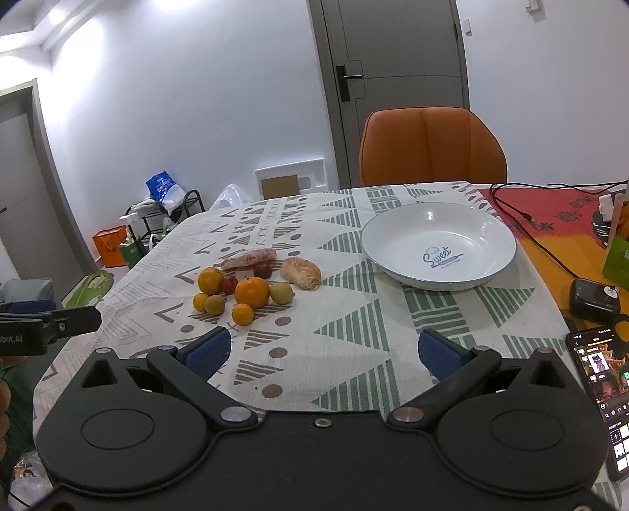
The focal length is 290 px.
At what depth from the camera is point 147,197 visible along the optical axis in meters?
1.984

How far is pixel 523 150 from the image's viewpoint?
1.012 m

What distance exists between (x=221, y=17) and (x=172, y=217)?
143.7cm

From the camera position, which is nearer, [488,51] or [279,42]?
[488,51]

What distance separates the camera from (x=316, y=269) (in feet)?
1.228

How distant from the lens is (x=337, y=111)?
160.6 centimetres

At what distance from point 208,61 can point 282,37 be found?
506 millimetres

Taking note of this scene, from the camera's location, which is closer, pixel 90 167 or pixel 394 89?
pixel 394 89

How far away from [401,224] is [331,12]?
163.0 centimetres

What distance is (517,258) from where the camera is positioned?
322 millimetres

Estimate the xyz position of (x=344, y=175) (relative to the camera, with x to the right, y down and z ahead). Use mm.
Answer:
(138, -535, 1820)

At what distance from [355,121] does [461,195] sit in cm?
131.8

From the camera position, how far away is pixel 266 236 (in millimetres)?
500

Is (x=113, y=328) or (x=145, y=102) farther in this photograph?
(x=145, y=102)

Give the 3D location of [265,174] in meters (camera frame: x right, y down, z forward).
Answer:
(-0.374, -0.550, 1.821)

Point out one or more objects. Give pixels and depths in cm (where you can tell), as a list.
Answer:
- phone (602, 393)
- empty white bowl (499, 232): 34.3 cm
- black case (594, 301)

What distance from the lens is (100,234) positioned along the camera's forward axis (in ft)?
6.738

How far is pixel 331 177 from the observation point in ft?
6.022
